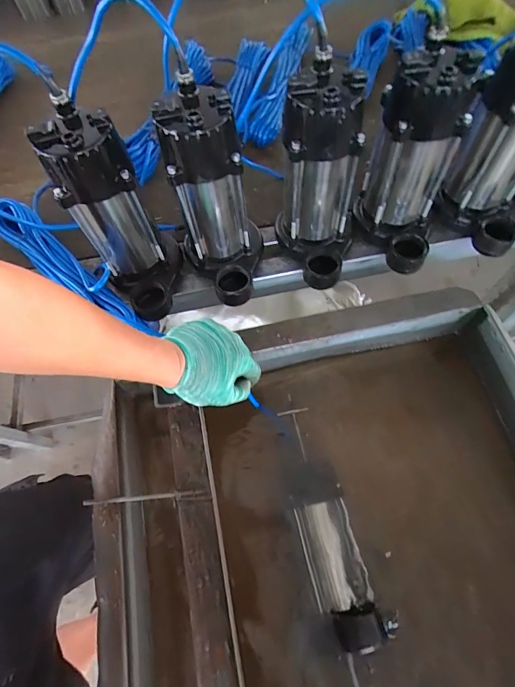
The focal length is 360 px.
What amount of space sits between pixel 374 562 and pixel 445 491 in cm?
15.2

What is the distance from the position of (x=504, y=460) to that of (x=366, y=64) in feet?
2.590

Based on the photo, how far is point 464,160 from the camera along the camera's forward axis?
1.755 feet

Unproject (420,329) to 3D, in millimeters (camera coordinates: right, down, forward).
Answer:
(253, -22, 562)

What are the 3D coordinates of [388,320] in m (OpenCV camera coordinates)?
(0.194, -0.035, 0.536)

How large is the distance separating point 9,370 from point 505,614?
2.091 ft

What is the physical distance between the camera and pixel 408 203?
53.5 centimetres

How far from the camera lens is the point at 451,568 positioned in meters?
0.500

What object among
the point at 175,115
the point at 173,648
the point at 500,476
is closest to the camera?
the point at 175,115

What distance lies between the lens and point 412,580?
1.631ft

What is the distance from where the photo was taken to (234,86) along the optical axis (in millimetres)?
739

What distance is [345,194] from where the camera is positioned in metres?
0.485

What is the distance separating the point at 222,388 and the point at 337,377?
0.259 m

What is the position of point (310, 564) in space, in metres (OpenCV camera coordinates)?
(0.074, 0.307, 0.504)

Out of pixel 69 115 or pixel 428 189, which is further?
pixel 428 189

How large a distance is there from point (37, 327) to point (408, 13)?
3.399 feet

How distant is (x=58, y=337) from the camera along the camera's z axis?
10.94 inches

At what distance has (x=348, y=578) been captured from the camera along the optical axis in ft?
1.573

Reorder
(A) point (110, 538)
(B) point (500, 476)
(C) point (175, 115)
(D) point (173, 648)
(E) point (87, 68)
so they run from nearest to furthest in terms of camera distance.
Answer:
(C) point (175, 115), (A) point (110, 538), (D) point (173, 648), (B) point (500, 476), (E) point (87, 68)

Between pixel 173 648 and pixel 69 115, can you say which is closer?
pixel 69 115

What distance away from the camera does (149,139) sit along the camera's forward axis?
2.181 ft

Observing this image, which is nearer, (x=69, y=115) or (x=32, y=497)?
(x=69, y=115)

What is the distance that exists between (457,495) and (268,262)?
46.1cm
